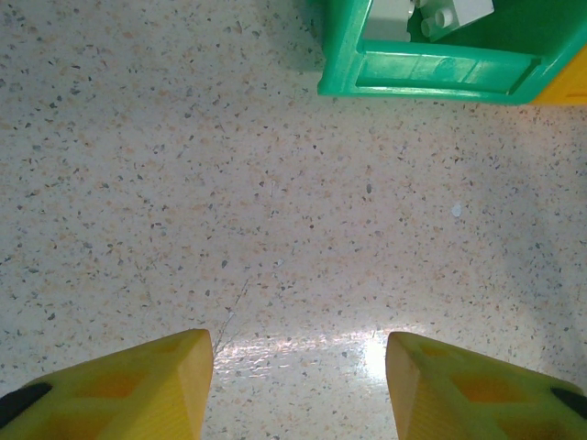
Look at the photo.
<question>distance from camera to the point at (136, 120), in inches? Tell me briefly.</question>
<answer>The distance from the camera to the point at (136, 120) is 7.1 in.</answer>
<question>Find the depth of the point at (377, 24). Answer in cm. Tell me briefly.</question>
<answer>The distance between the lens and the point at (377, 24) is 18.2 cm.</answer>
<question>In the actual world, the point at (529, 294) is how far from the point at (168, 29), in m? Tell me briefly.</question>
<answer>The point at (168, 29) lies at a distance from the point at (529, 294) of about 0.286 m.</answer>
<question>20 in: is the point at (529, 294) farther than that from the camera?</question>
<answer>No.</answer>
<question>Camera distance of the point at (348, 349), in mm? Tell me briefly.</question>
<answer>The point at (348, 349) appears at a camera distance of 226 mm.</answer>
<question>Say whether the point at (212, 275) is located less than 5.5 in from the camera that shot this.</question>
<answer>No.</answer>
